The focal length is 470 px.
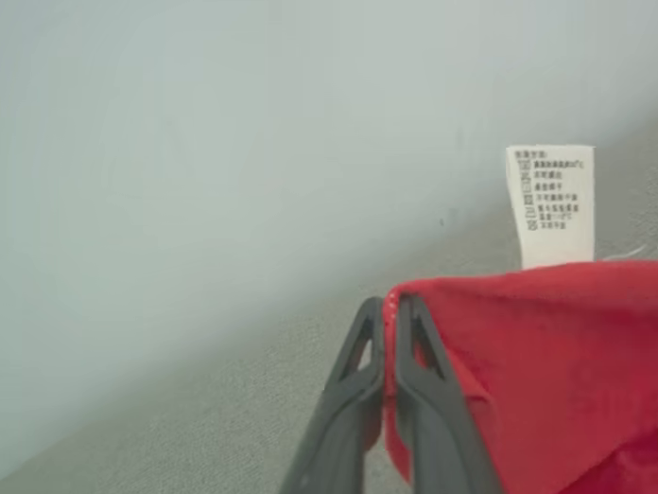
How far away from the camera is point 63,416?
55.8cm

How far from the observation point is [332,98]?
44.5 centimetres

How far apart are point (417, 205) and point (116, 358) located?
37.6 cm

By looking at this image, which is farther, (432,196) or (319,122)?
(432,196)

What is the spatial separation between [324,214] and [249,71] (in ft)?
0.528

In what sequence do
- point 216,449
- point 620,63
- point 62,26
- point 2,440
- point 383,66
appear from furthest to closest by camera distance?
point 2,440
point 620,63
point 383,66
point 62,26
point 216,449

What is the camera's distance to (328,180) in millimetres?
487

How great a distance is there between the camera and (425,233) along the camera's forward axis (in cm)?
55.2

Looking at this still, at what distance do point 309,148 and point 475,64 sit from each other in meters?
0.187

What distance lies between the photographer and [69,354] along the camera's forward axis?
1.694 feet

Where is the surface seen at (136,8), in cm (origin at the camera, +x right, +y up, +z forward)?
(-14.7, 18.2, 37.5)

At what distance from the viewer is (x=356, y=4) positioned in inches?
16.07

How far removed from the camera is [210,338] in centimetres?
55.2

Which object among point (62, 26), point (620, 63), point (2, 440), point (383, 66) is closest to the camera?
point (62, 26)

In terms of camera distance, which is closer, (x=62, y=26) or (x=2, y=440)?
(x=62, y=26)

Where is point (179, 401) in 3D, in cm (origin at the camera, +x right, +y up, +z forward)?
(-12.0, -12.5, 38.2)

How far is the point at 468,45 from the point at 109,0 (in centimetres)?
31.2

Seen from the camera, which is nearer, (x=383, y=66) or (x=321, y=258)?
(x=383, y=66)

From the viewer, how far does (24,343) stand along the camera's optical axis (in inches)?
19.58

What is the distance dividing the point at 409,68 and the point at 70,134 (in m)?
0.304

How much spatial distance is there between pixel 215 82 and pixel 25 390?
1.285ft

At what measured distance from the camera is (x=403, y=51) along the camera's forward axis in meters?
0.437

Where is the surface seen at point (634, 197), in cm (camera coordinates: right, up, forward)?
(24.1, 4.0, 34.3)
